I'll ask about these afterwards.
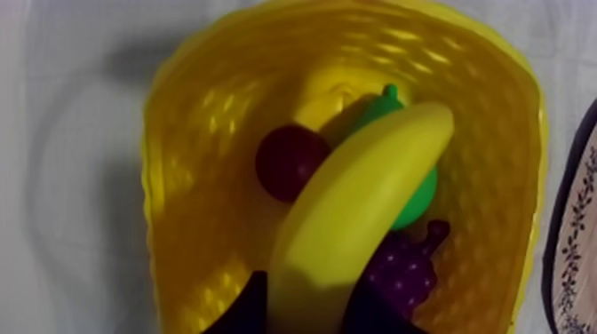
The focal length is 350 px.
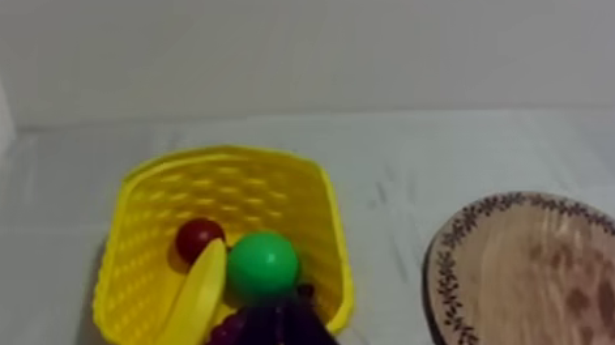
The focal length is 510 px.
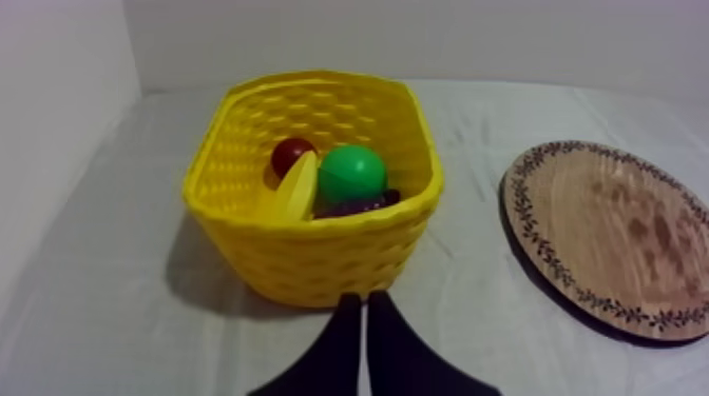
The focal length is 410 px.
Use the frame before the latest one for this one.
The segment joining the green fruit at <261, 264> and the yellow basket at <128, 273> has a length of 11.5 cm.
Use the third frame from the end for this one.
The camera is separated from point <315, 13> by 12.9 cm.
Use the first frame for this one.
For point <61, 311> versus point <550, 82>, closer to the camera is point <550, 82>.
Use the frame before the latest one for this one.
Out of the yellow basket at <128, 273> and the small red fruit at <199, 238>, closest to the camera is the yellow basket.
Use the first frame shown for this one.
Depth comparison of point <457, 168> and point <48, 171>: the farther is point <48, 171>.
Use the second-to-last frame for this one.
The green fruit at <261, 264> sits 43.2 cm from the camera.
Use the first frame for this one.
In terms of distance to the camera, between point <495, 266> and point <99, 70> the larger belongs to point <99, 70>.
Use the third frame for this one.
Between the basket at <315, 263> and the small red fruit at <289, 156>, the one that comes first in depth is the basket.
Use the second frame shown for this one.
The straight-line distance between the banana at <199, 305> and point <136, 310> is 5.4 cm.
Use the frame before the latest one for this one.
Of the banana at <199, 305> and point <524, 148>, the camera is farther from point <524, 148>.
